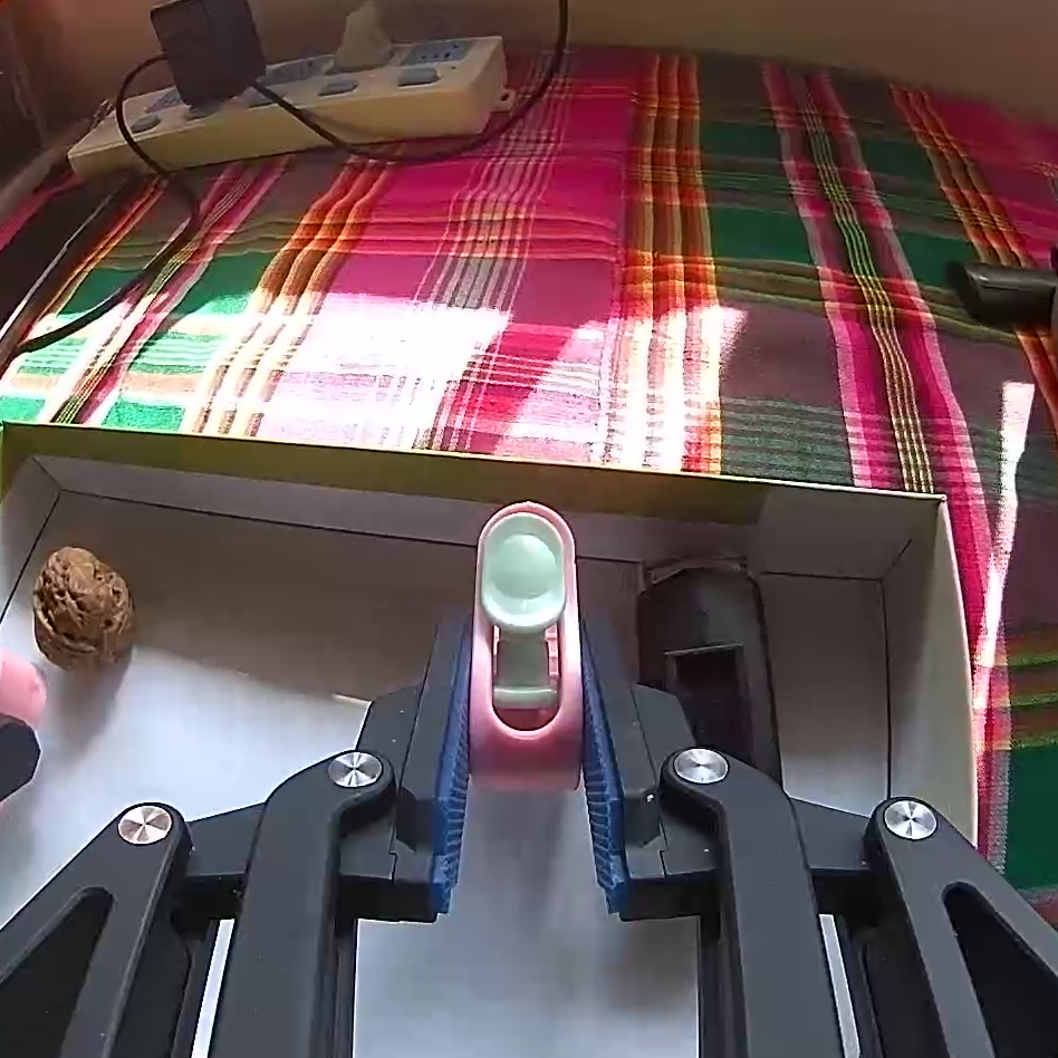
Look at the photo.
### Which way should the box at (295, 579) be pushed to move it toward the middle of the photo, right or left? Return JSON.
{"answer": "right"}

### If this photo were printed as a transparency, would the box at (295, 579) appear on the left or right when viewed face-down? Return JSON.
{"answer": "right"}

